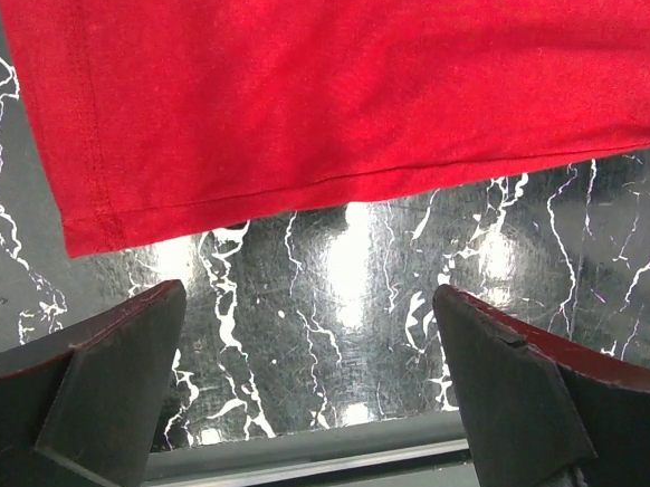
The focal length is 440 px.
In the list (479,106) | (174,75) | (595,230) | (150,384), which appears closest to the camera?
(150,384)

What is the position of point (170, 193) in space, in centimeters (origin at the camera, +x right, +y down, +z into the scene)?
(-7.5, -2.4, 20.8)

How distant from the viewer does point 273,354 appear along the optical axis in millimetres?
249

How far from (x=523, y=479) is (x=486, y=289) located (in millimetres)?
176

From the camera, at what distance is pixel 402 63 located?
0.678ft

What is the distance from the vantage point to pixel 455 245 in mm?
246

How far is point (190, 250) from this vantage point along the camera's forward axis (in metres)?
0.225

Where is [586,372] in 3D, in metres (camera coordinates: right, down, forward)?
(0.046, 0.023, 0.077)

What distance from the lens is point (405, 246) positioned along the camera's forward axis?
242mm

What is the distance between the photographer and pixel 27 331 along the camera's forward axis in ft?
0.735

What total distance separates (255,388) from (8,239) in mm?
151

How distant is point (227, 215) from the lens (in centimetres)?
21.4

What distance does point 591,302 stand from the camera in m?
0.270

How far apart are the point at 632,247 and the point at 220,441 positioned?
0.900 feet

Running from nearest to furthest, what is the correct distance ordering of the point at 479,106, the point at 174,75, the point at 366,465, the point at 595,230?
the point at 174,75 → the point at 479,106 → the point at 595,230 → the point at 366,465

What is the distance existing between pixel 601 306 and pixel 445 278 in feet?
0.352

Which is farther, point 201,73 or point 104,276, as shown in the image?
point 104,276

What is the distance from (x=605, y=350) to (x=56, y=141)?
33.8cm

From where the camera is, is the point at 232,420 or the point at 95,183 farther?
the point at 232,420

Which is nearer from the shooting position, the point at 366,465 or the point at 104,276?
the point at 104,276

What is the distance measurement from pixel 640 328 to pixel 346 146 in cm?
22.8

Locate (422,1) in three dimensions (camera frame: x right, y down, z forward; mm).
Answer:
(46, -113, 201)

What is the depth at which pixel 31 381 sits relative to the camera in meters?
0.069
